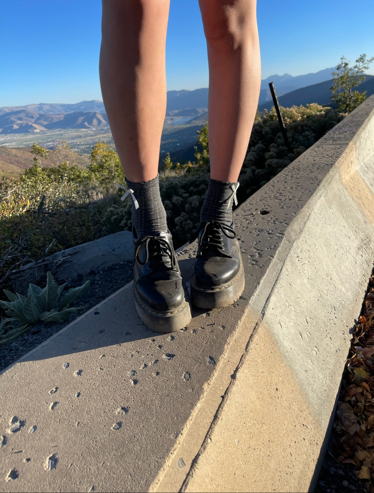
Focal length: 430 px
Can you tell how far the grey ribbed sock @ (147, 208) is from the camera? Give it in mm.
893 mm
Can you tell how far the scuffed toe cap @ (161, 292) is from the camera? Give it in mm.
801 mm
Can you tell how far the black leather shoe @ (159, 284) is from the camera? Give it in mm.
818 mm
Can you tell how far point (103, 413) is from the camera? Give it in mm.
670 mm
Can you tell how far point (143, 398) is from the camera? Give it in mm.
688 mm
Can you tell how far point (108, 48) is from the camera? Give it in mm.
763 mm
